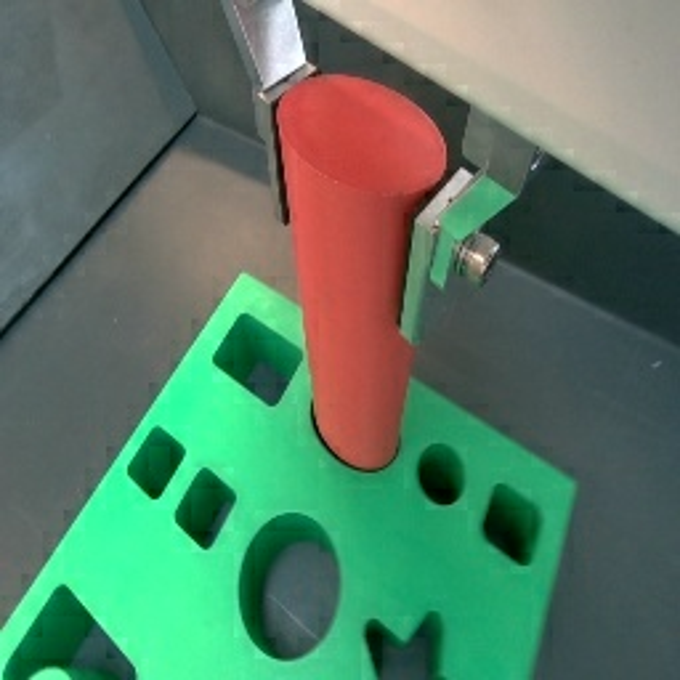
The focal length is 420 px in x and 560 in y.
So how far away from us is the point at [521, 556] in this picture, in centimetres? 23.0
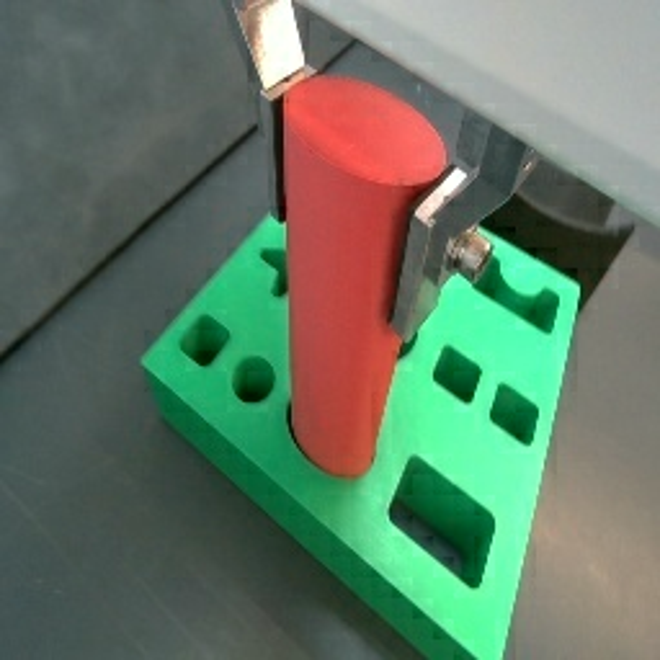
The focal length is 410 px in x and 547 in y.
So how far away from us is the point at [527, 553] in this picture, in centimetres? 25.9
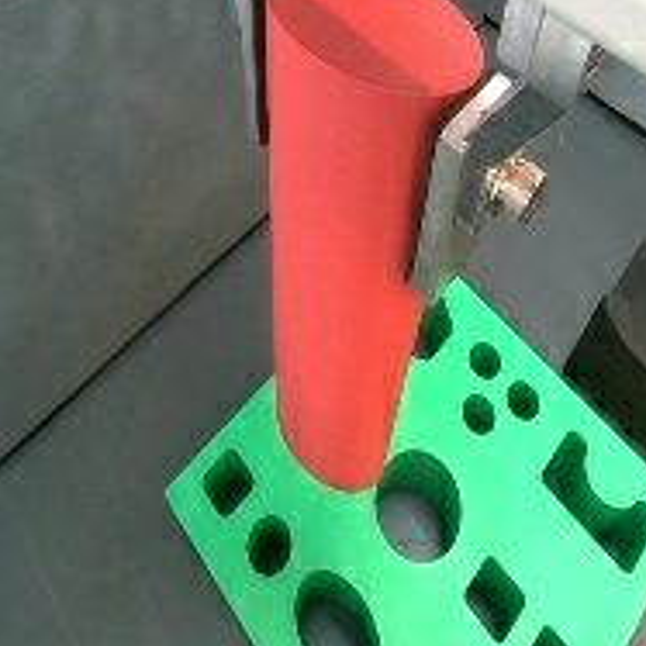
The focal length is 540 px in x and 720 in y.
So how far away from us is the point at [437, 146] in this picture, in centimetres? 11.8
